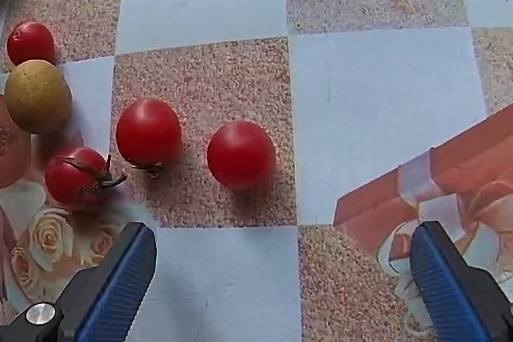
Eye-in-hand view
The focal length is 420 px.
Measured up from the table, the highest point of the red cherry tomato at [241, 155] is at 1.8 centimeters.
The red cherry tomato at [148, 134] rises 1.7 centimeters from the table.
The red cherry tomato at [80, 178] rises 2.0 centimeters from the table.
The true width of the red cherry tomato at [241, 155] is 2.0 centimeters.
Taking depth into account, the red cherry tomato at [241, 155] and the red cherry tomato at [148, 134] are 3.0 centimeters apart.
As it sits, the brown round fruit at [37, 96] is 2.4 centimeters tall.
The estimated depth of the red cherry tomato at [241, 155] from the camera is 11.7 centimeters.
